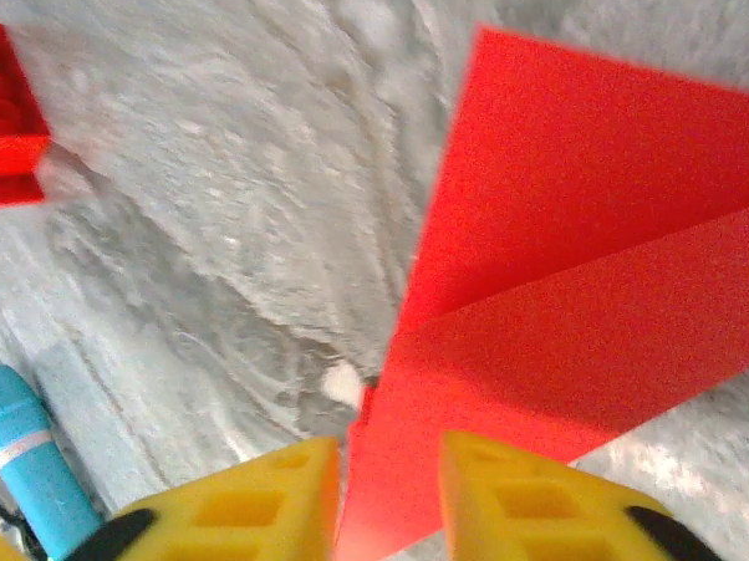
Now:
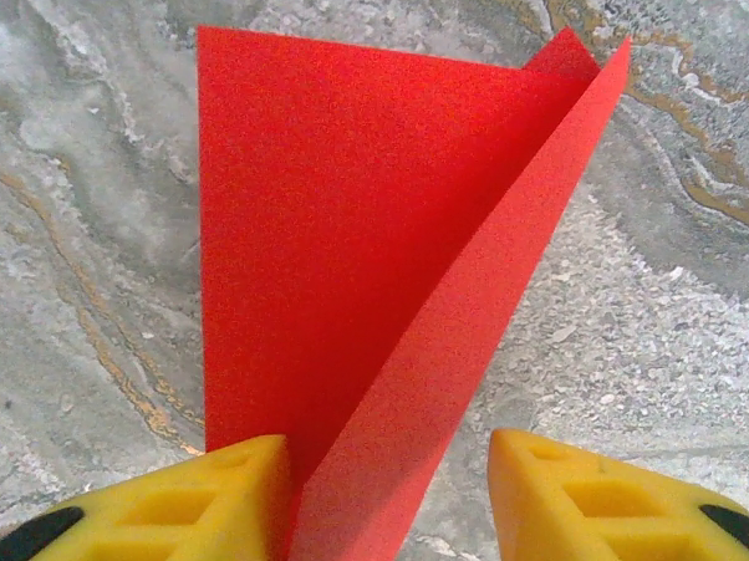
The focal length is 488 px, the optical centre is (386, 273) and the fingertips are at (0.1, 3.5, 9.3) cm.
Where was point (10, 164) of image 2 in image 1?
[364, 107]
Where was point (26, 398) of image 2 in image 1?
[337, 267]
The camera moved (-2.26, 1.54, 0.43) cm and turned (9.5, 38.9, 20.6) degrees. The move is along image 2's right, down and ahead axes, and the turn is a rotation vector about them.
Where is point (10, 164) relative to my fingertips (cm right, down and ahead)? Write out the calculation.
Match in image 1: (364, 107)
Lens distortion: small
Without the rotation = (364, 107) rotated by (-9.5, -38.9, -20.6) degrees = (-97, 249)
Shift in x = -97 − 10 = -107 px
Pixels from centre = -97 − 386 = -483 px
Depth = (focal length × move right − pixels from centre × move ahead) / shift = (488 × (-2.26) − (-483) × 0.43) / (-107) = (-1102.88 − (-207.69)) / (-107) = -895.19 / (-107) = 8.4 cm
Right of the camera = (x − centre x) × depth / focal length = (10 − 386) × 8.4 / 488 = -6.5 cm
Down from the camera = (y − centre y) × depth / focal length = (164 − 273) × 8.4 / 488 = -1.9 cm
Offset = (right, down, depth) − fingertips = (-6.5, -1.9, 8.4) − (0.1, 3.5, 9.3) = (-6.6, -5.4, -0.9) cm
Would closing now pinch that exact spot? no
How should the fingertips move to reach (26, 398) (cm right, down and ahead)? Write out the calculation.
Match in image 1: (337, 267)
Lens distortion: small
Without the rotation = (337, 267) rotated by (-9.5, -38.9, -20.6) degrees = (-71, 468)
Shift in x = -71 − 26 = -97 px
Pixels from centre = -71 − 386 = -457 px
Depth = (focal length × move right − pixels from centre × move ahead) / shift = (488 × (-2.26) − (-457) × 0.43) / (-97) = (-1102.88 − (-196.51)) / (-97) = -906.37 / (-97) = 9.3 cm
Right of the camera = (x − centre x) × depth / focal length = (26 − 386) × 9.3 / 488 = -6.9 cm
Down from the camera = (y − centre y) × depth / focal length = (398 − 273) × 9.3 / 488 = 2.4 cm
Offset = (right, down, depth) − fingertips = (-6.9, 2.4, 9.3) − (0.1, 3.5, 9.3) = (-7.0, -1.1, 0.0) cm
Would closing now pinch that exact spot? no
